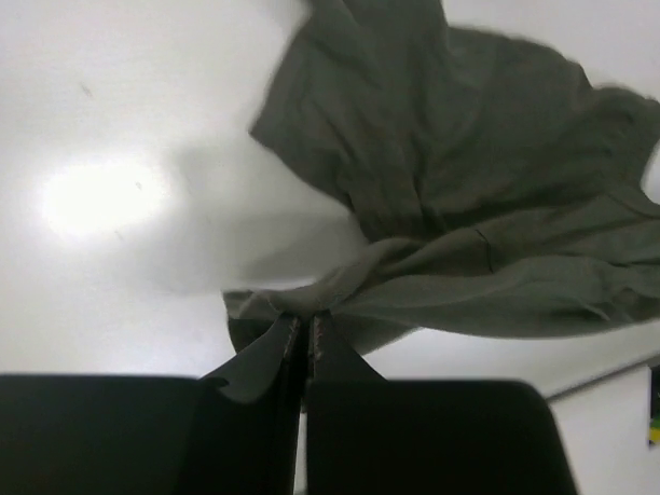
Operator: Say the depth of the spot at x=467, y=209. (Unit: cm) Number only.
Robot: 39.1
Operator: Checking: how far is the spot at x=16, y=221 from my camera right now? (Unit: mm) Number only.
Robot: 324
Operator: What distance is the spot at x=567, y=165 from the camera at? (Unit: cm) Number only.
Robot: 41.7
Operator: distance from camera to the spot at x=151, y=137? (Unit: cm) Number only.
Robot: 34.6
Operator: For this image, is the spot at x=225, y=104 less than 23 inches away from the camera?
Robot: Yes.
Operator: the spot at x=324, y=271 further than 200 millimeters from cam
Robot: Yes.
